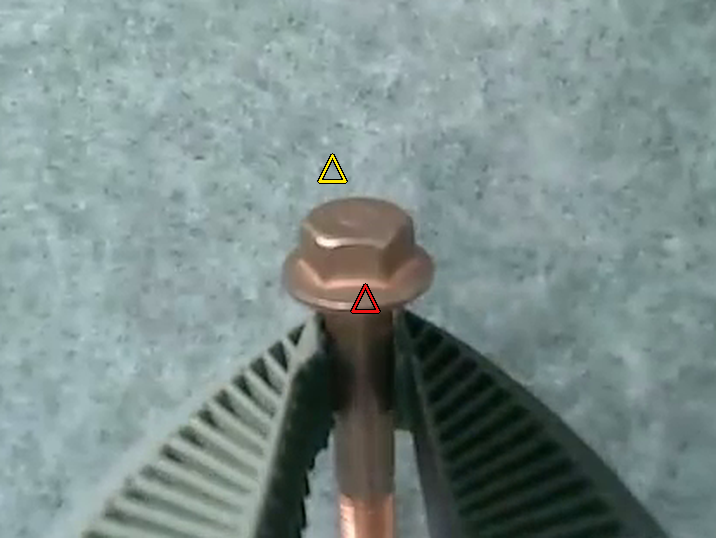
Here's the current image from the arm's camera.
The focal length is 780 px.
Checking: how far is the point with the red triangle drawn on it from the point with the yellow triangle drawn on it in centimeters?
Around 6.3cm.
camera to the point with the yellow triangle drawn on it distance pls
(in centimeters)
Around 16.9cm.
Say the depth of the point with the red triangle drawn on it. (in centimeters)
Around 11.2cm.
